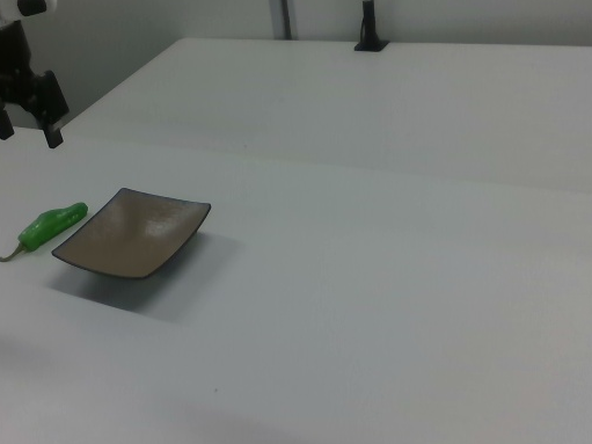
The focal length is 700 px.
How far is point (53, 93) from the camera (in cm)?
88.3
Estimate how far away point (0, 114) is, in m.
0.961
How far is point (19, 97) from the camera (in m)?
0.892
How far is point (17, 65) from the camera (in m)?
0.871
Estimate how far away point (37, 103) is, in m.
0.902
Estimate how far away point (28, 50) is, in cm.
88.6
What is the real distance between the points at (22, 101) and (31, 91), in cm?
2.2
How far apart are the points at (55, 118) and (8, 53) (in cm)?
9.5
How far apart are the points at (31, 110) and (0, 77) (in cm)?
5.9
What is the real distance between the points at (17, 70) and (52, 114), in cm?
6.8
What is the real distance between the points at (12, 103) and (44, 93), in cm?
7.1
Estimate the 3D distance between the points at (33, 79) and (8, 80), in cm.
3.8
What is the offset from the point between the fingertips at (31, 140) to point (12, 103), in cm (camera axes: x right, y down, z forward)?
-1.4, -4.5, -4.2
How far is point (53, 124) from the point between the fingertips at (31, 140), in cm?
6.6
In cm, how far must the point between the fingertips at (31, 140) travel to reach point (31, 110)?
7.3
